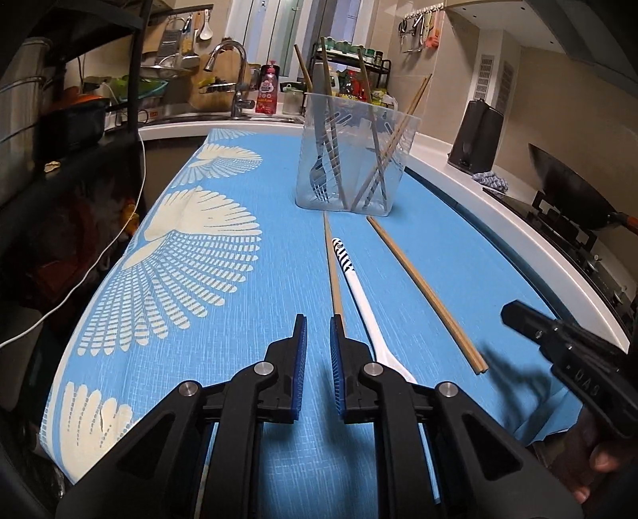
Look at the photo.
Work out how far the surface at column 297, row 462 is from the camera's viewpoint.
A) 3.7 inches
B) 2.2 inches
A
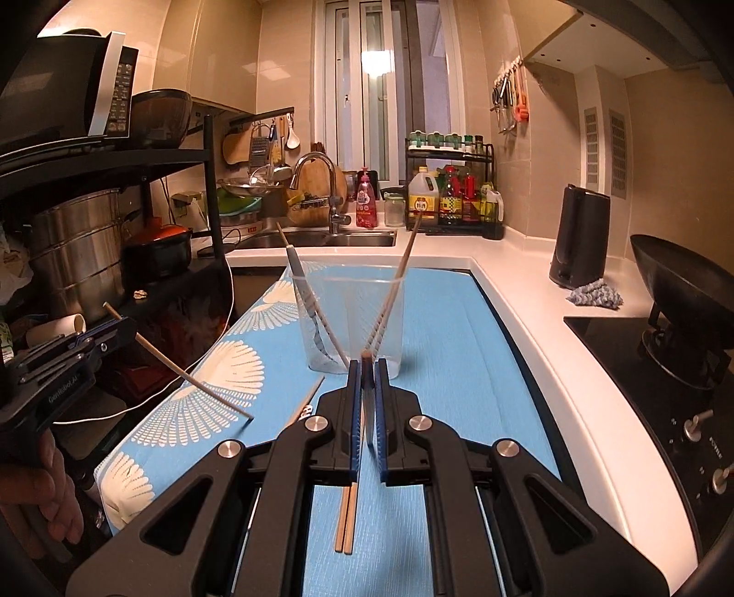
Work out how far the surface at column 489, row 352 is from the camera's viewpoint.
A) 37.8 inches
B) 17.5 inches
B
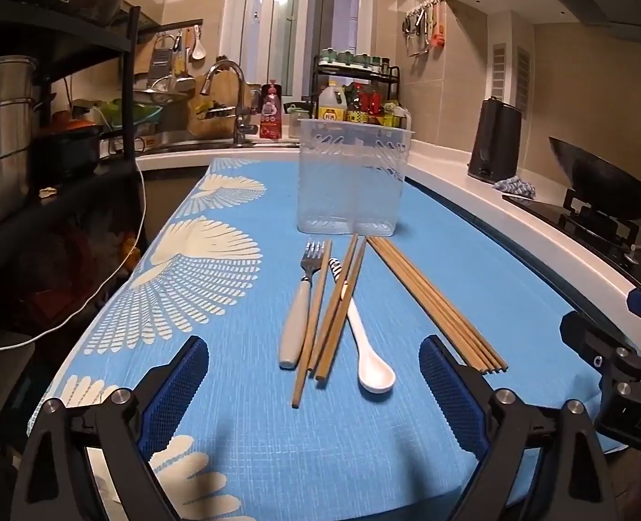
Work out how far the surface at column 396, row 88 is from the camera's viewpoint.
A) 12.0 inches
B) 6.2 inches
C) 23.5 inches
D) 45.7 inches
D
